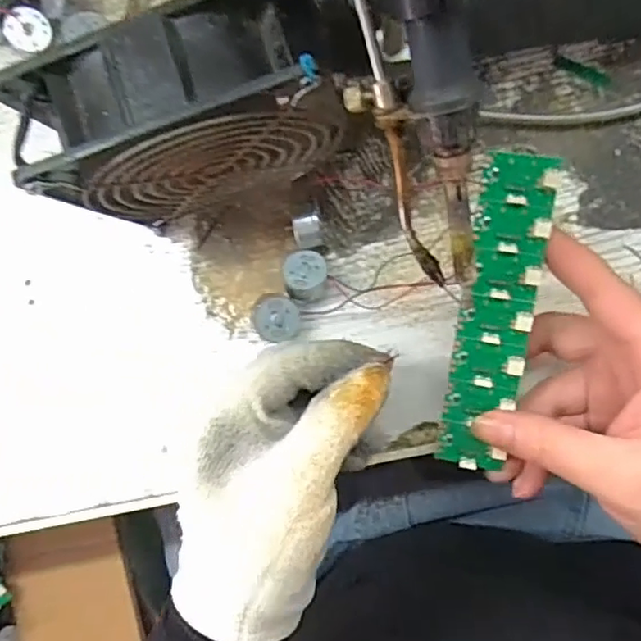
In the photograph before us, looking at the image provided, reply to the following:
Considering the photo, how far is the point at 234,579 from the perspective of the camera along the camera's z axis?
21.9 centimetres

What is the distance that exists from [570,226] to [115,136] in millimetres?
220

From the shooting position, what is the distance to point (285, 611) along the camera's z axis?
0.229 m

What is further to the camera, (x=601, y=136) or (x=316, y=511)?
(x=601, y=136)

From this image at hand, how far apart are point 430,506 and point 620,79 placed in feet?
0.964

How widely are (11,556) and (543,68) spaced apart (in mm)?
546

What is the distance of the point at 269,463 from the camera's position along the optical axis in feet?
0.728

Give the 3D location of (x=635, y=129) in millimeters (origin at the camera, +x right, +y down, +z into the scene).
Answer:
(158, -96, 293)

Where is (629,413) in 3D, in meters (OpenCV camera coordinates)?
(0.124, 0.037, 0.234)

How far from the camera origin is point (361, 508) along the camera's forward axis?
1.404ft

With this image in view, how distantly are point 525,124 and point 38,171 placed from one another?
230 mm

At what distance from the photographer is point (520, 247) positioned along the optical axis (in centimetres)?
24.4

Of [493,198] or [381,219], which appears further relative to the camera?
[381,219]

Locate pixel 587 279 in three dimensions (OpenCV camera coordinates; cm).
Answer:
(10.8, -1.6, 23.7)

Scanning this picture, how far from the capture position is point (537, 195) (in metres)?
0.240

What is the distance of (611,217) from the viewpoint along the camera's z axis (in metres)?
0.294

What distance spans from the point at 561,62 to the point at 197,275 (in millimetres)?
219

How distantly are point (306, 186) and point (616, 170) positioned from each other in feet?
0.519

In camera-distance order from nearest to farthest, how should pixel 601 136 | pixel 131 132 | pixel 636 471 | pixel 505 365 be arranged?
1. pixel 131 132
2. pixel 636 471
3. pixel 505 365
4. pixel 601 136

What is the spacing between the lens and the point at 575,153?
0.297 metres

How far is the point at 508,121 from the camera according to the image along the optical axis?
30.0 cm

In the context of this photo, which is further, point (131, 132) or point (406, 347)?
point (406, 347)

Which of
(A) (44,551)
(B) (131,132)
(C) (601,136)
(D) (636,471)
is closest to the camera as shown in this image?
(B) (131,132)
